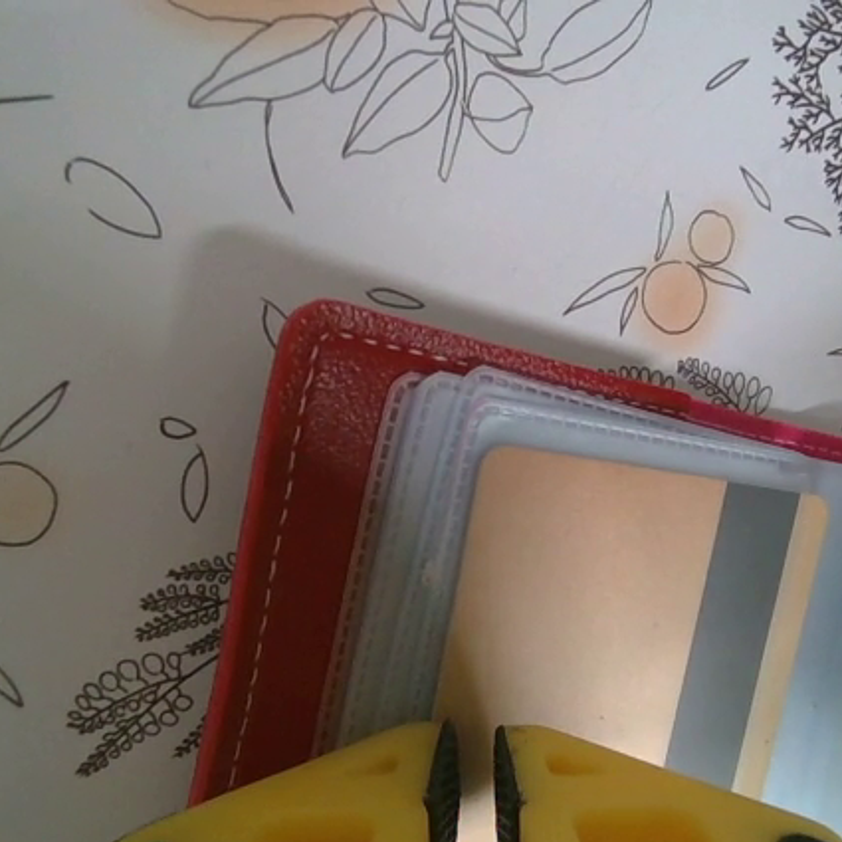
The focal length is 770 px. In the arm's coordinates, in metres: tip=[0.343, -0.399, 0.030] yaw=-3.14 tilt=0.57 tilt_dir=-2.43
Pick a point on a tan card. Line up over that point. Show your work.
Tan card: at (593, 597)
Where the gripper would land: (472, 756)
Error right in the picture ≈ 0.016 m
Error up in the picture ≈ 0.018 m
Picture right, in the arm's axes = (cos(yaw), sin(yaw)) = (cos(-3.14), sin(-3.14)) = (-1.000, -0.002)
Picture up, in the arm's axes = (-sin(yaw), cos(yaw)) = (0.002, -1.000)
Move = error right × picture right + error up × picture up = 0.016 × (-1.000, -0.002) + 0.018 × (0.002, -1.000) = (-0.016, -0.018) m
New position = tip + move = (0.343, -0.399) + (-0.016, -0.018) = (0.327, -0.417) m
Length of the move = √((-0.016)² + (-0.018)²) = 0.024 m
Lined up to begin with (within 0.02 m)? 0.024 ≥ 0.02, so no
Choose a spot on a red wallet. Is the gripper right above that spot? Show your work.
Red wallet: at (306, 498)
Where the gripper would land: (472, 756)
Error right in the picture ≈ -0.020 m
Error up in the picture ≈ 0.033 m
Picture right, in the arm's axes = (cos(yaw), sin(yaw)) = (cos(-3.14), sin(-3.14)) = (-1.000, -0.002)
Picture up, in the arm's axes = (-sin(yaw), cos(yaw)) = (0.002, -1.000)
Move = error right × picture right + error up × picture up = -0.020 × (-1.000, -0.002) + 0.033 × (0.002, -1.000) = (0.020, -0.033) m
New position = tip + move = (0.343, -0.399) + (0.020, -0.033) = (0.363, -0.432) m
Length of the move = √(0.020² + (-0.033)²) = 0.039 m
Lined up (within 0.02 m)? 0.039 ≥ 0.02, so no
